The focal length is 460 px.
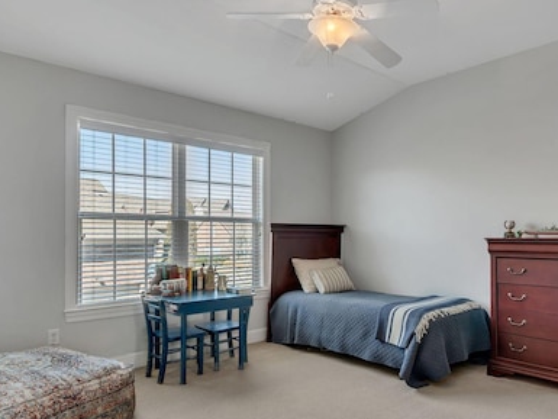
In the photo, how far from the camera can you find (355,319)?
394 cm

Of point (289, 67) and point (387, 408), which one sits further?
point (289, 67)

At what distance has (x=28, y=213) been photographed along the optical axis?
3.58 metres

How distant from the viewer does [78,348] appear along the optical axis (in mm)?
3762

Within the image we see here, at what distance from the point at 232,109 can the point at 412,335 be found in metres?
2.82

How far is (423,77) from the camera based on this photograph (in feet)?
14.8

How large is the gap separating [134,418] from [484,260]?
10.1ft

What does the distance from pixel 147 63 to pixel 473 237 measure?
10.4ft

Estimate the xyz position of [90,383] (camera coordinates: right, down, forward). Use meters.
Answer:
(-1.05, 0.98, 2.68)

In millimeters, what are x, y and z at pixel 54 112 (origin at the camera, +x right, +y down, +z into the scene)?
(-1672, -726, 3719)

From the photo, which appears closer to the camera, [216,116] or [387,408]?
[387,408]

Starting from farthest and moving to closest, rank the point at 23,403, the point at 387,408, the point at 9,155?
the point at 9,155
the point at 387,408
the point at 23,403

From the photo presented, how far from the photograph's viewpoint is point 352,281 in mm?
5209

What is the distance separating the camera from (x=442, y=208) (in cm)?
437

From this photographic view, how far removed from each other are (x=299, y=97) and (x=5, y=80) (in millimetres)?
2438

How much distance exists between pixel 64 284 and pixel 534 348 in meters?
3.62

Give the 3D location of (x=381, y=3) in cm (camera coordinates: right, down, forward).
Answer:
(53, -105, 235)

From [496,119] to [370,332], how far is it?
2216 mm

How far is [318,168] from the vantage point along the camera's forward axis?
547 cm

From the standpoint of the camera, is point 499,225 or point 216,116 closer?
point 499,225

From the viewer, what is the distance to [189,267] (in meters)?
4.29

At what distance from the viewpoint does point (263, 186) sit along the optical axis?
497 cm

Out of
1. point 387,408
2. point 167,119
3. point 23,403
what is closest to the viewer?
point 23,403
